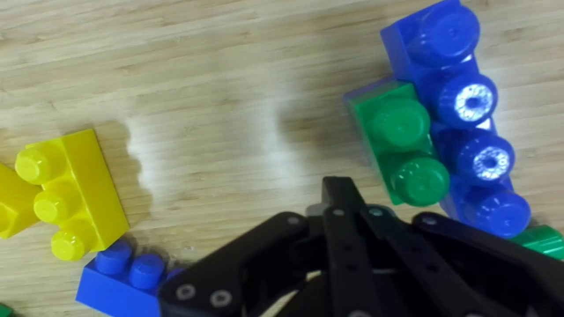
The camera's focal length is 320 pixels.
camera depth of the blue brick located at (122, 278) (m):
0.28
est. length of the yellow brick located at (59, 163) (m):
0.09
